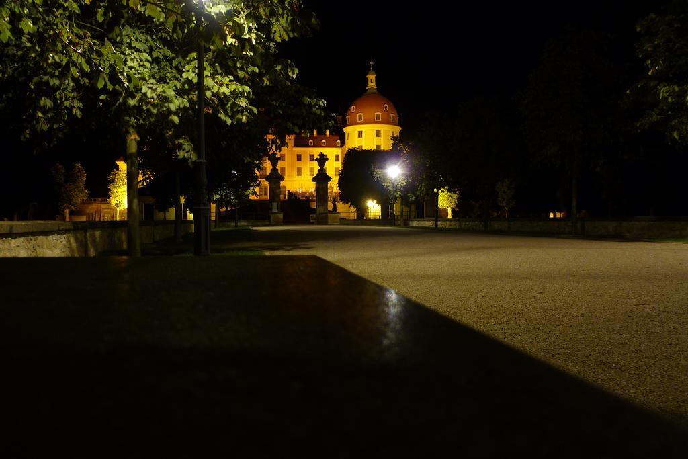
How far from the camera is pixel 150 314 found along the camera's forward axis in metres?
1.14

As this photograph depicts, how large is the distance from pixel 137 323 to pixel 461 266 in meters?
11.7

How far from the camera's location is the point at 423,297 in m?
7.79

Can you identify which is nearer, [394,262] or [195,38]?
[195,38]

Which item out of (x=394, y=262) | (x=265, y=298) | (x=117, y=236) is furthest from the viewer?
(x=117, y=236)

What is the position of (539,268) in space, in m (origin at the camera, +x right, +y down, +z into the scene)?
(4.18, 0.83, 11.74)

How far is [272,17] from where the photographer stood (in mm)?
8312

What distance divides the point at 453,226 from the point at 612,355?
42.1 m

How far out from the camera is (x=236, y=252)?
14539 mm

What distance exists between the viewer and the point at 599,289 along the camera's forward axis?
336 inches

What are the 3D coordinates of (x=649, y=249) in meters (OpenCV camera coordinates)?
(9.57, 0.63, 17.25)

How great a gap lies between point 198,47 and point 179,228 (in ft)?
49.9

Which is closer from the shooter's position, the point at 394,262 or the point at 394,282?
the point at 394,282

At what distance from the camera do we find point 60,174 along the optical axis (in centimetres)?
5488

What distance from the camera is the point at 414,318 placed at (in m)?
1.22

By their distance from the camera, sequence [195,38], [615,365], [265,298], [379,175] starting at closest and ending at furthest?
[265,298]
[615,365]
[195,38]
[379,175]

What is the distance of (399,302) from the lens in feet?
4.60

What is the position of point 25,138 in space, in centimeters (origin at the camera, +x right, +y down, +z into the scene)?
(-711, -202, 1227)

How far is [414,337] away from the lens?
1062mm

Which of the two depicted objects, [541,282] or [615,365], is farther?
[541,282]

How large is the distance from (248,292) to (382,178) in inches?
2016

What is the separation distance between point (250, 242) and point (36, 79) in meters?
11.6

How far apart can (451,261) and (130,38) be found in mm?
8546
